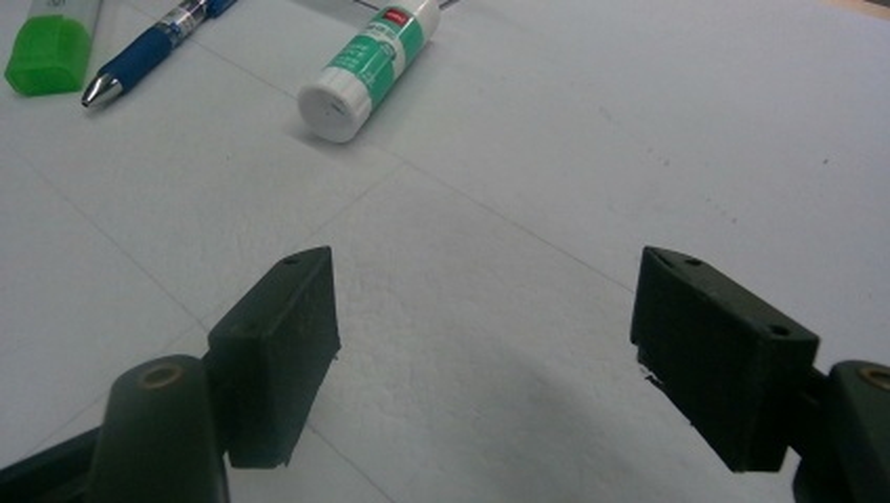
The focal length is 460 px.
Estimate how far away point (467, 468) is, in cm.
11.3
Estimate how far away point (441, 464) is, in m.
0.113
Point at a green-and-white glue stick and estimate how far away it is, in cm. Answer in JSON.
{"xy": [338, 101], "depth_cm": 16.7}
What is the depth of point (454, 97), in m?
0.209
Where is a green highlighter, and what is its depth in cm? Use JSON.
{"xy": [53, 38], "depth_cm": 19.4}
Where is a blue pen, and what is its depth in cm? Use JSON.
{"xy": [118, 76], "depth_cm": 19.0}
